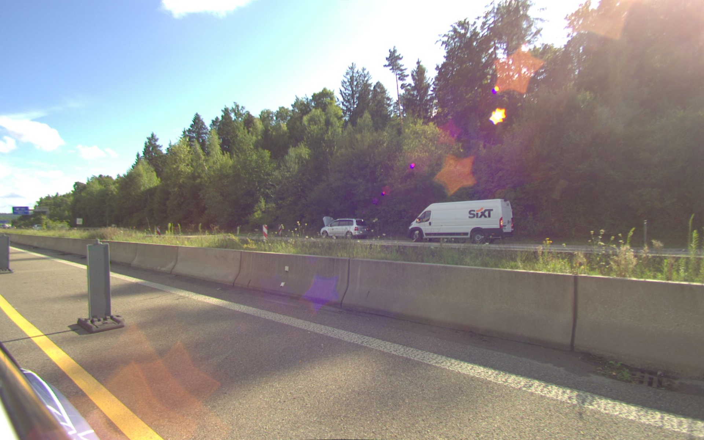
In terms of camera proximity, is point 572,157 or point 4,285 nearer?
point 4,285

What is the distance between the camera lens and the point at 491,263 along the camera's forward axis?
5.51m

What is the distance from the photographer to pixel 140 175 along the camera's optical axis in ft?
250

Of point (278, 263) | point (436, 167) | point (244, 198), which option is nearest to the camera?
point (278, 263)

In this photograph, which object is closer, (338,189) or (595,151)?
(595,151)

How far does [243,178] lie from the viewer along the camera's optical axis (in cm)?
4972

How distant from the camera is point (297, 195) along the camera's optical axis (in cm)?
4129

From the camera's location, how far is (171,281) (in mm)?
9555

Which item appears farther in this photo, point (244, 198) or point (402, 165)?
point (244, 198)

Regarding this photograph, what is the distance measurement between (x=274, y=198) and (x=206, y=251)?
4337 centimetres

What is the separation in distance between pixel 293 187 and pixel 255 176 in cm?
936

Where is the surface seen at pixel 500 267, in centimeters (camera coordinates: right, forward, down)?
(213, 508, 66)

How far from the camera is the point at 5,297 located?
7.77 metres

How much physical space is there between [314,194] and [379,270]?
3146cm

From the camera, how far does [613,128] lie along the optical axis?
22.3 m

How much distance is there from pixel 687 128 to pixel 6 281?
105ft

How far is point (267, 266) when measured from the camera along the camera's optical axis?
808 centimetres

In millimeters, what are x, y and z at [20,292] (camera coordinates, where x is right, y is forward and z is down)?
(-7468, 8376, 1651)

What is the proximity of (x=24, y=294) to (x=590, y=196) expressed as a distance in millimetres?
27218

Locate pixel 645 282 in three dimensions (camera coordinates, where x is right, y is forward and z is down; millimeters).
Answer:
(3110, 3801, 645)

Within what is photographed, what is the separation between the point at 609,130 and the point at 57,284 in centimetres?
2723

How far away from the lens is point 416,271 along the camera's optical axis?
18.3 feet

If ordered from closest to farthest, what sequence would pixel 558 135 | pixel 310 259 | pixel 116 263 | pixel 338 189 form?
pixel 310 259 < pixel 116 263 < pixel 558 135 < pixel 338 189
